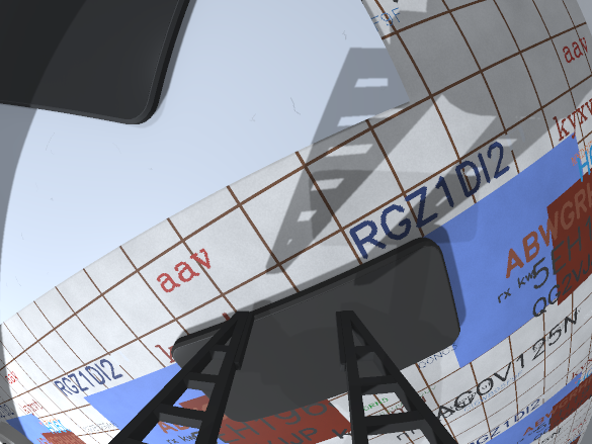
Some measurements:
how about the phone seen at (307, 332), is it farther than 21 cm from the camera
nope
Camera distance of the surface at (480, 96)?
about 10.9 cm
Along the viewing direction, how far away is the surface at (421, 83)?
about 10.8 cm
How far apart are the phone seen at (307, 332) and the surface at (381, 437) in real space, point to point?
about 12.6 cm
